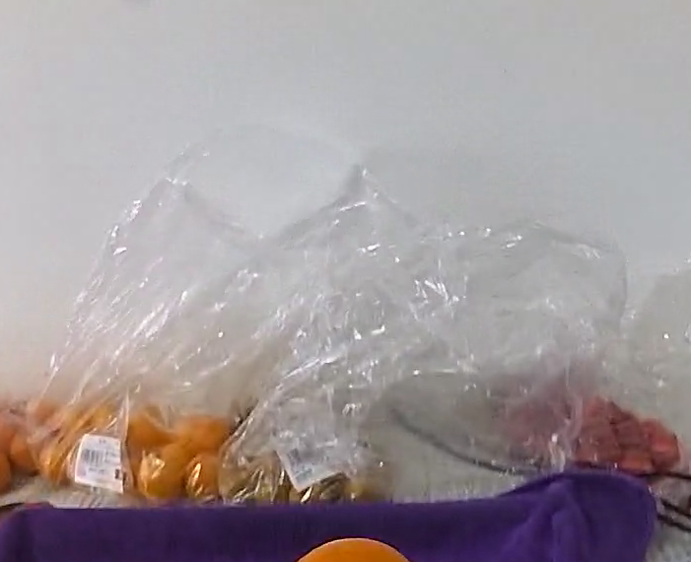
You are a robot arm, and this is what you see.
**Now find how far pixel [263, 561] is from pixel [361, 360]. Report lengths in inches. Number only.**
5.0

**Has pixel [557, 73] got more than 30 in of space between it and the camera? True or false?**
False

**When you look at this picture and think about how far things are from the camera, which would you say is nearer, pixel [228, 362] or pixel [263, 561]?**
pixel [263, 561]

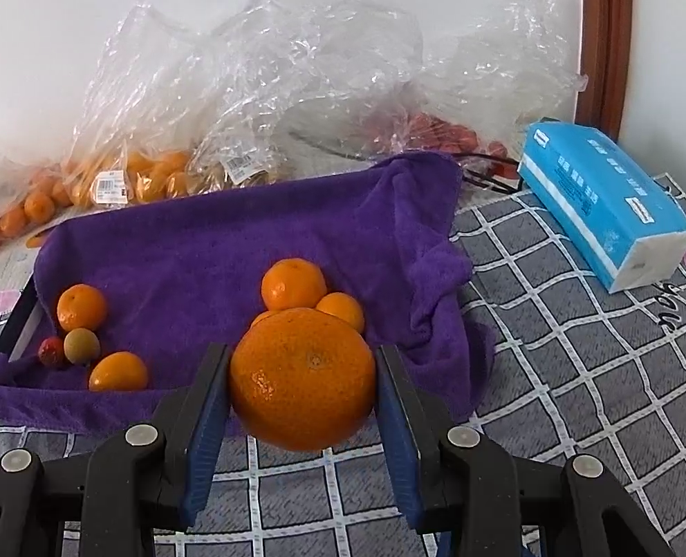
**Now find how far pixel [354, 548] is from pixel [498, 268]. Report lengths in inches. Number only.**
8.7

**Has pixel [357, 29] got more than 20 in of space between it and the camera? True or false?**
False

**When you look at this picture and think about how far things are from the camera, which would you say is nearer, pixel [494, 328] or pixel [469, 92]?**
pixel [494, 328]

